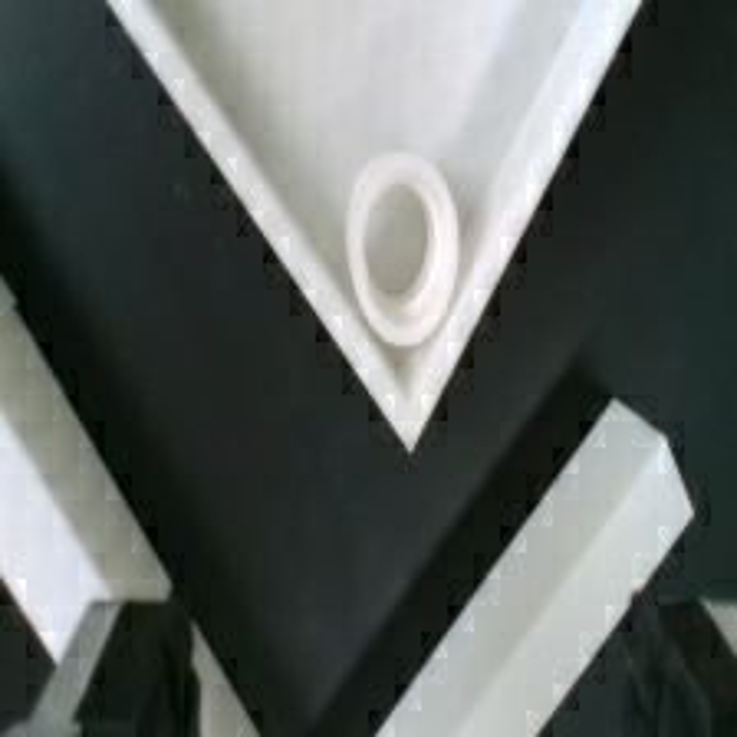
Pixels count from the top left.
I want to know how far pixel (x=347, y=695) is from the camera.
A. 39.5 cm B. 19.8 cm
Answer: B
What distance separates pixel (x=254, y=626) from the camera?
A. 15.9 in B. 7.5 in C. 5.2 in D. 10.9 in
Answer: B
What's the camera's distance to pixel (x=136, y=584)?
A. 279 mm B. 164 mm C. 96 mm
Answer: B
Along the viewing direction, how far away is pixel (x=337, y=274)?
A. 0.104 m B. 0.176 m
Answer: B
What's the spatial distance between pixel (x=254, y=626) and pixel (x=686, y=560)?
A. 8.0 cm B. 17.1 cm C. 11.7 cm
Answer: B
